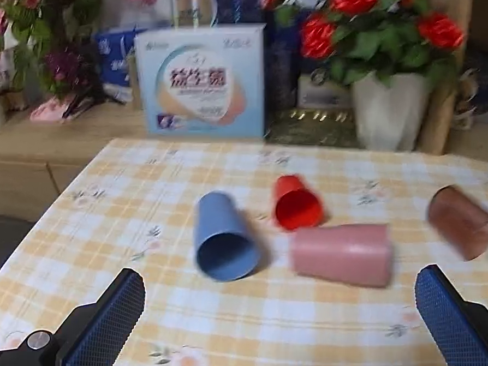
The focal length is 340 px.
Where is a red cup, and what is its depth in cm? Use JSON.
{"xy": [296, 205], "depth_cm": 45.4}
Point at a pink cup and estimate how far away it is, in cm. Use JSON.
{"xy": [354, 254], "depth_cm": 33.8}
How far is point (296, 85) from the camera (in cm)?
84.5
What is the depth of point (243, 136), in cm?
73.6
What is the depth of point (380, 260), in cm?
32.7
